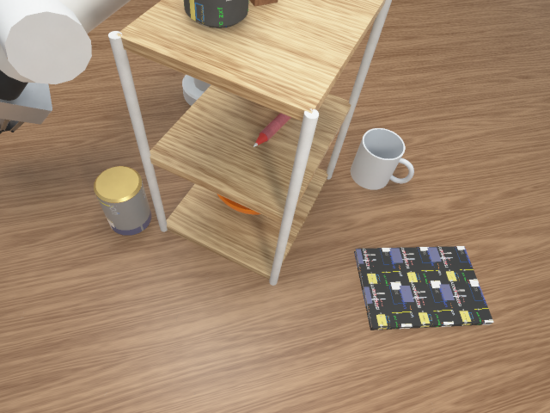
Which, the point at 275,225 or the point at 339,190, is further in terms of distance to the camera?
the point at 339,190

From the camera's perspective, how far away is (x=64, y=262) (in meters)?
0.671

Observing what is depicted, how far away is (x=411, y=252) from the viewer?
73.4 cm

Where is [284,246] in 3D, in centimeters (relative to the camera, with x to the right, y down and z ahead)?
(1.4, 5.7, 57.3)

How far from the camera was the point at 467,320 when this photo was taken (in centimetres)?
67.0

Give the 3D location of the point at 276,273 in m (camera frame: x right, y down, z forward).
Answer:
(0.002, 0.107, 0.644)

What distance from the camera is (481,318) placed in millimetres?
674

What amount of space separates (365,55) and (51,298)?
2.011 feet

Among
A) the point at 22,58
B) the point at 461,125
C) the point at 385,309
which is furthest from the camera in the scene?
the point at 461,125

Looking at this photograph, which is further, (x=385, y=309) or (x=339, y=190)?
(x=339, y=190)

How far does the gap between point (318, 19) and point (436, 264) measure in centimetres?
48.0

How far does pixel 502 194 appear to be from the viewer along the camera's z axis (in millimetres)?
852

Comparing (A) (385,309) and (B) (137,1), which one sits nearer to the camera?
(A) (385,309)

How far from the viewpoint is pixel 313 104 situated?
0.380m

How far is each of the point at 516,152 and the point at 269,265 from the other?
0.659m

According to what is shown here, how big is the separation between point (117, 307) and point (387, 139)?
588 mm

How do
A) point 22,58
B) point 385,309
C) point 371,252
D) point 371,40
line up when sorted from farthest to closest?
point 371,252
point 385,309
point 371,40
point 22,58

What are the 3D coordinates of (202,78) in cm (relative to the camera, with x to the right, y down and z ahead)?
(-7.3, -12.8, 40.2)

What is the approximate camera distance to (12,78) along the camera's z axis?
55.9cm

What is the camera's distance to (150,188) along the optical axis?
24.28 inches

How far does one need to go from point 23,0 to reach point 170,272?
0.427 meters

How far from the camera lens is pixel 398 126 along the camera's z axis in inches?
37.02

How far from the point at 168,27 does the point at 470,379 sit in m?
0.657
